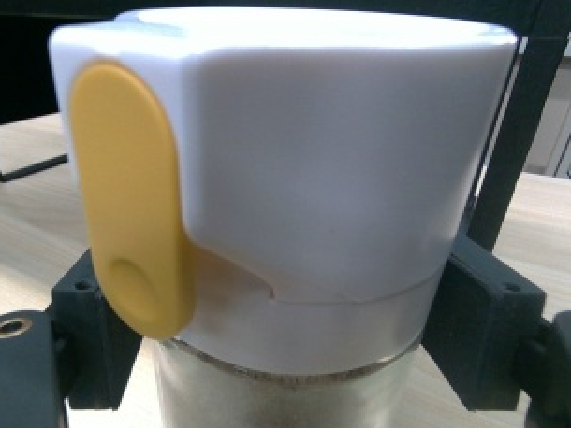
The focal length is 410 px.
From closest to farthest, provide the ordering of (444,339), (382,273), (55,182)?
1. (382,273)
2. (444,339)
3. (55,182)

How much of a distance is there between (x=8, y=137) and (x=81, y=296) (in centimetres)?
71.6

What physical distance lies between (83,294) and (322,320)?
40 millimetres

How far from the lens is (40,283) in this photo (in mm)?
281

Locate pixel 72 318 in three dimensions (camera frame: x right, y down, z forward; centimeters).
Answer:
(-3.7, 1.8, 6.7)

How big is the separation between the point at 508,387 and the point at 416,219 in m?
0.042

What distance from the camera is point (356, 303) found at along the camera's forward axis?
0.208ft

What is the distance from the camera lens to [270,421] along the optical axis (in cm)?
7.2

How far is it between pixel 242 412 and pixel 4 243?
34.8 centimetres

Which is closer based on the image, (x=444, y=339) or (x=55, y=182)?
(x=444, y=339)

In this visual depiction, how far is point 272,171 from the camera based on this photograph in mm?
49

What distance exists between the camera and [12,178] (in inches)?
18.49

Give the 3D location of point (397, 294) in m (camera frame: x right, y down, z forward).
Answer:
(0.018, 0.013, 0.068)

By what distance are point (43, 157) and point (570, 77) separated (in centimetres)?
171.2

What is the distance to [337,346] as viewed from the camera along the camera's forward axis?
66 millimetres

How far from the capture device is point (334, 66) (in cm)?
4.5

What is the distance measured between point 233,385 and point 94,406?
28mm

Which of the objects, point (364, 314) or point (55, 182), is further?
point (55, 182)

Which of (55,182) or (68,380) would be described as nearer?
(68,380)

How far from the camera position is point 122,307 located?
2.42 inches

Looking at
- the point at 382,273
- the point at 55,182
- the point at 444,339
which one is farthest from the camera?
the point at 55,182

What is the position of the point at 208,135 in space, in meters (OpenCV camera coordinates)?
(-0.009, -0.009, 0.045)

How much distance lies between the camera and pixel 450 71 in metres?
0.051
